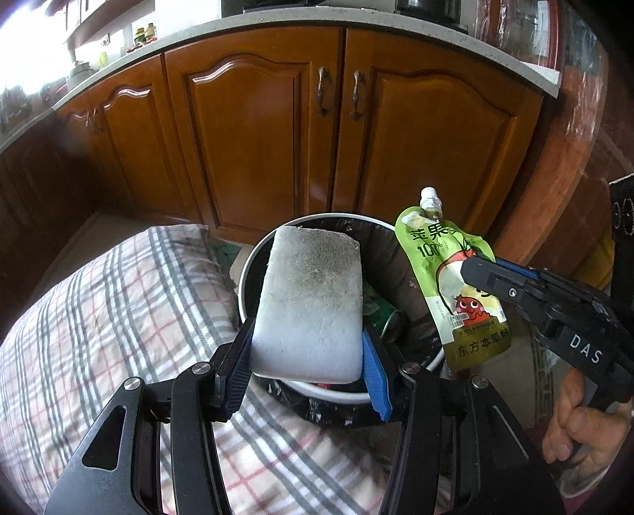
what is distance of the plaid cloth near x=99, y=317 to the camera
Roughly 20.0 cm.
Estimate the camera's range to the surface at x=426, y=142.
Roughly 44.3 cm.
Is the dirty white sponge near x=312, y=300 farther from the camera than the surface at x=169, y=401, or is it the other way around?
The dirty white sponge near x=312, y=300.
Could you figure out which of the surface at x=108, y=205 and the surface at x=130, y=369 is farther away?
The surface at x=108, y=205.
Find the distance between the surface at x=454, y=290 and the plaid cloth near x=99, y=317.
Roughly 33.7 cm.
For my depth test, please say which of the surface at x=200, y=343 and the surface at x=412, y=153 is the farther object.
The surface at x=412, y=153.
